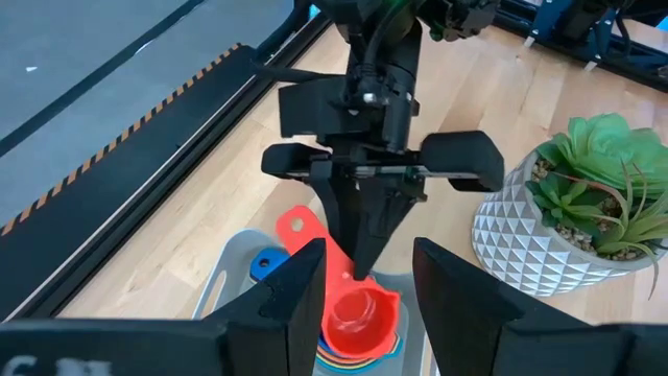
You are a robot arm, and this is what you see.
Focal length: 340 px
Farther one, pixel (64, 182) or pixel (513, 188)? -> pixel (64, 182)
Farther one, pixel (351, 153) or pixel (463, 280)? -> pixel (351, 153)
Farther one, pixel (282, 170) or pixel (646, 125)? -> pixel (646, 125)
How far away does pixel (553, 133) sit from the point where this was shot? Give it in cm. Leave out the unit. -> 49.6
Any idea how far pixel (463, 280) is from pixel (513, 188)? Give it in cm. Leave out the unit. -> 27.4
